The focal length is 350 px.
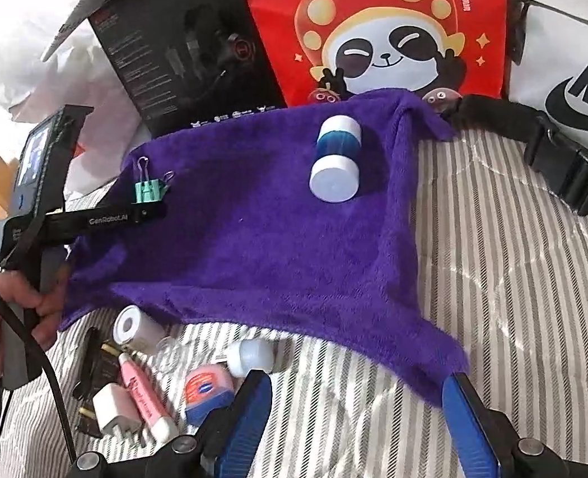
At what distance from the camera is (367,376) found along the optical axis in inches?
6.95

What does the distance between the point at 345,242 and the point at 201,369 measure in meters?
0.128

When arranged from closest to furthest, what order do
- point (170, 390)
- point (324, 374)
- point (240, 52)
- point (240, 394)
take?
1. point (240, 394)
2. point (324, 374)
3. point (170, 390)
4. point (240, 52)

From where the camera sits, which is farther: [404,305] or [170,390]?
[170,390]

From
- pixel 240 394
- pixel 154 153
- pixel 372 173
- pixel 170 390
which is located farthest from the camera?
pixel 154 153

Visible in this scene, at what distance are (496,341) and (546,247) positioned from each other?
0.082m

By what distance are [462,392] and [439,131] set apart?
0.807 ft

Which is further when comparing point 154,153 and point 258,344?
point 154,153

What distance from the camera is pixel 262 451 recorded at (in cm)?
17.0

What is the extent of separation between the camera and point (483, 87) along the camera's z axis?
275 millimetres

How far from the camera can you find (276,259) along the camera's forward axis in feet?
0.817

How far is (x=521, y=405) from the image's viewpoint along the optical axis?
0.441ft

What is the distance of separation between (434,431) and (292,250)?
0.509 feet

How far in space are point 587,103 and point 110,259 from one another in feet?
1.536

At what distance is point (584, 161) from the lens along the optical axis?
0.172 meters

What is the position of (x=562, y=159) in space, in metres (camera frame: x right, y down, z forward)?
(0.189, -0.067, 0.190)

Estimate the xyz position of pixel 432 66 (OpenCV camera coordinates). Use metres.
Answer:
(0.119, -0.166, 0.275)

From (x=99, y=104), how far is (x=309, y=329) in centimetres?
41.2

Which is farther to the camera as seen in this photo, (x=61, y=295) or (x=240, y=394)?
(x=61, y=295)

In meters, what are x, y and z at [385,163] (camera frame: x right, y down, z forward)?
(0.074, -0.064, 0.277)

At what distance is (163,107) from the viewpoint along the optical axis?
16.23 inches

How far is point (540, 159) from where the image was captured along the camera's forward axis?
0.214 m

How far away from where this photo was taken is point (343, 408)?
0.560 feet
